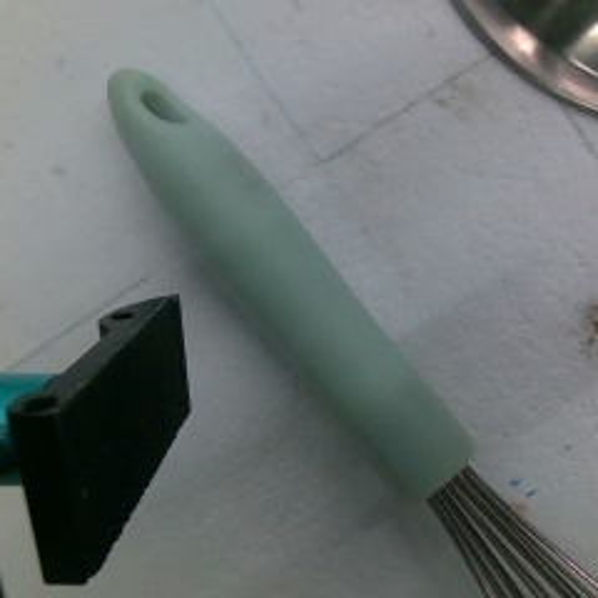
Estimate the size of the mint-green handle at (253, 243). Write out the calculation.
True size ≈ 12.9 cm
Opposite edges: (119, 74), (443, 481)
Size in pixels = √((443 − 119)² + (481 − 74)²) = 520 px
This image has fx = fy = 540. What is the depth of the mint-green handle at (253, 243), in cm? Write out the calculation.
Depth = focal length × true size / size in pixels = 540 × 12.9 / 520 = 13.4 cm
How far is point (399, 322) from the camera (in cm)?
14.2
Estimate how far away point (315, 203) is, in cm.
14.5
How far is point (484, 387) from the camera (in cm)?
14.1
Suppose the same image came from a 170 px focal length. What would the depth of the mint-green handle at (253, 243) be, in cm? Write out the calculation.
Depth = focal length × true size / size in pixels = 170 × 12.9 / 520 = 4.2 cm
